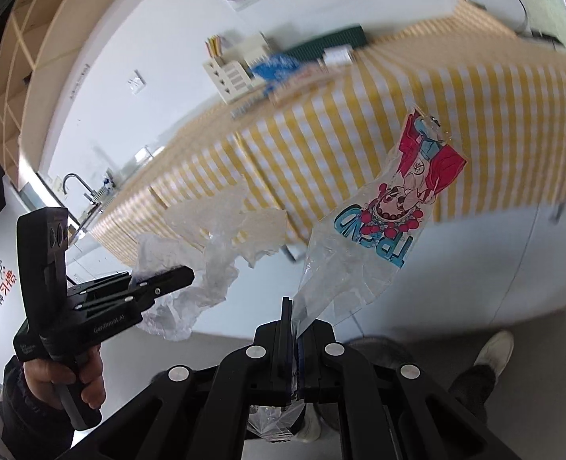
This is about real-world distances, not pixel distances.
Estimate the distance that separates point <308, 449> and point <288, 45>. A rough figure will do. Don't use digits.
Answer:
fifty-one inches
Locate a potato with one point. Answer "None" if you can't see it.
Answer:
None
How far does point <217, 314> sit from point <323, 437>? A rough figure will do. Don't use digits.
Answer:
twenty-two inches
